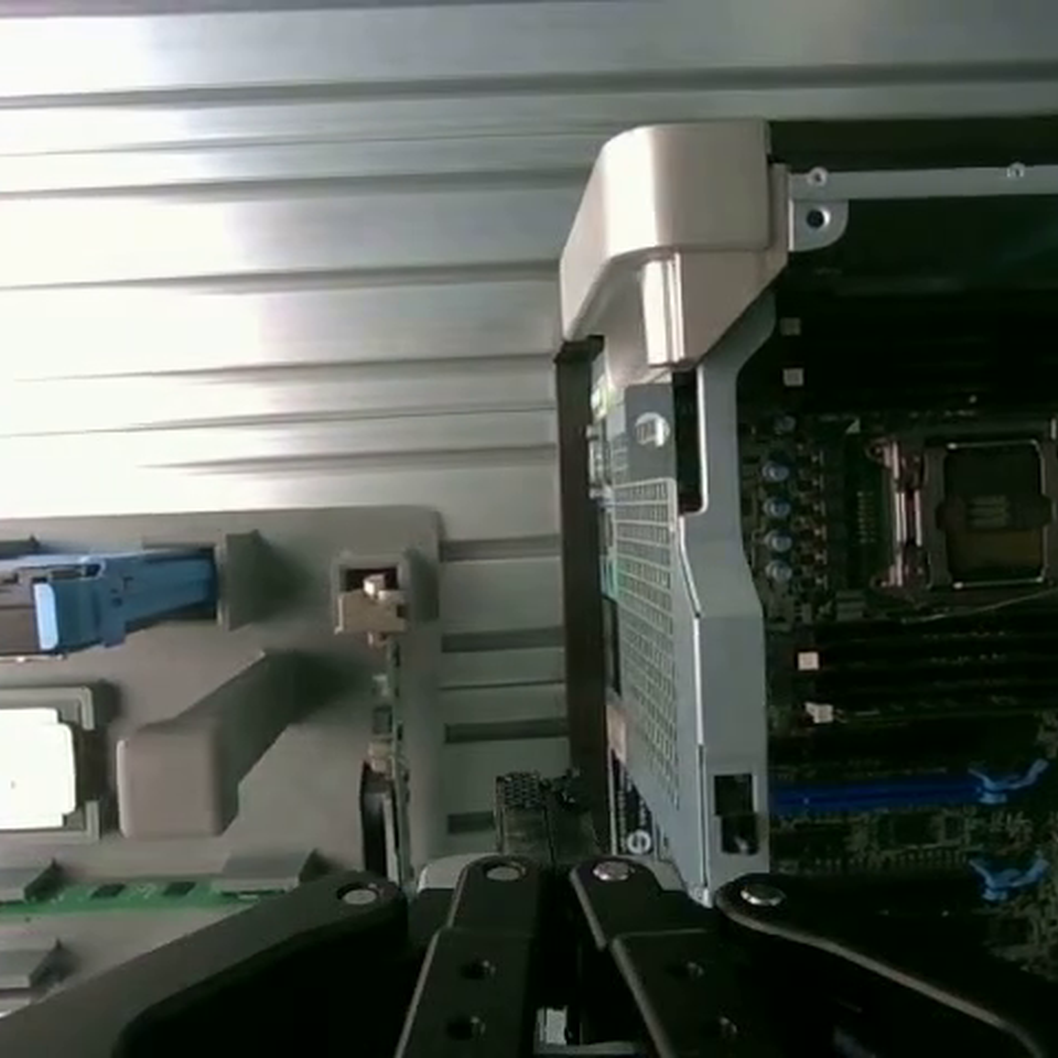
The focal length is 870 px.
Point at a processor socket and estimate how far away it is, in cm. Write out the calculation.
Pixel: (986, 497)
Edge pixels: (977, 421), (986, 599)
Apparent size = √((986 - 977)² + (599 - 421)²) = 178 px
Real size ≈ 7.5 cm
Distance = focal length · real size / apparent size = 870 · 7.5 / 178 = 36.7 cm
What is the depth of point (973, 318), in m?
0.357
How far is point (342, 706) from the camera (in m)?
0.373
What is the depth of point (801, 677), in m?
0.353
